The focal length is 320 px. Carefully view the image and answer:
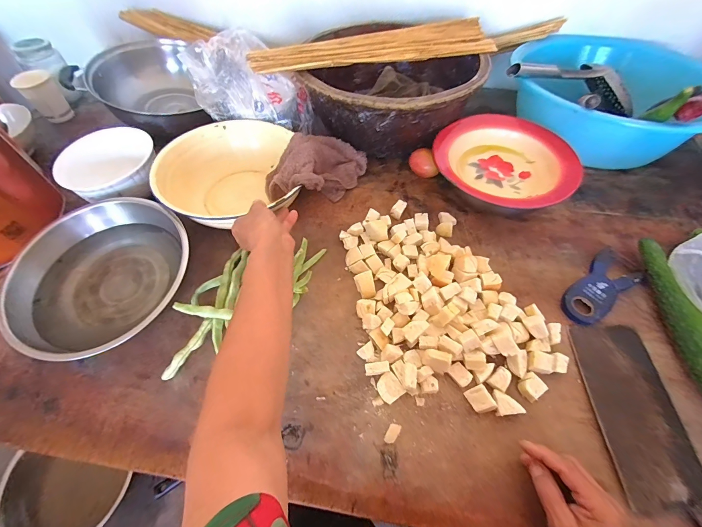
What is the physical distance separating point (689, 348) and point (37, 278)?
34.32 inches

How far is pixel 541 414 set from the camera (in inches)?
15.76

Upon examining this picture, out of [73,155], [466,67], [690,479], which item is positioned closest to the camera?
[690,479]

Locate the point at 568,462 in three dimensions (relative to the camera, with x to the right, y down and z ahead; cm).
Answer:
(22.4, 20.4, 32.8)

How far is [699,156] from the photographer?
65.0cm

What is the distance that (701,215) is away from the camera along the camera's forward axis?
0.545 meters

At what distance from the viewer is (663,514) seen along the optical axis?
341mm

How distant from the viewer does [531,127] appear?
1.899 feet

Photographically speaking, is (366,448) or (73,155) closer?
(366,448)

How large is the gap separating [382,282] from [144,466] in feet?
1.246

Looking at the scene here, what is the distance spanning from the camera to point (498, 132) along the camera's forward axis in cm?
57.5

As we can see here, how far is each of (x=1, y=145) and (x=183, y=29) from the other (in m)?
0.481

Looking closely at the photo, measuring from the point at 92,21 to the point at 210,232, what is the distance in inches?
33.00

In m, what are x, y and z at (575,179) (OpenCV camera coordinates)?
(0.353, -0.132, 0.502)

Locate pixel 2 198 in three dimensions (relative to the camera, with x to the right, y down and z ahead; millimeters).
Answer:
(-520, -97, 477)

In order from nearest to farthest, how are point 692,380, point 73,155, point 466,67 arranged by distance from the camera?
point 692,380 < point 73,155 < point 466,67

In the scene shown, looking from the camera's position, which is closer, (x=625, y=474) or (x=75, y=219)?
(x=625, y=474)

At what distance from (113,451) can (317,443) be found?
0.831 ft

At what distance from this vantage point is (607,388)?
15.94 inches

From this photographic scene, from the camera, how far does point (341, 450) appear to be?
390 mm

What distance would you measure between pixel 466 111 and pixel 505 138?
14.66 inches

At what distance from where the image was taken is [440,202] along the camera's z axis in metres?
0.577
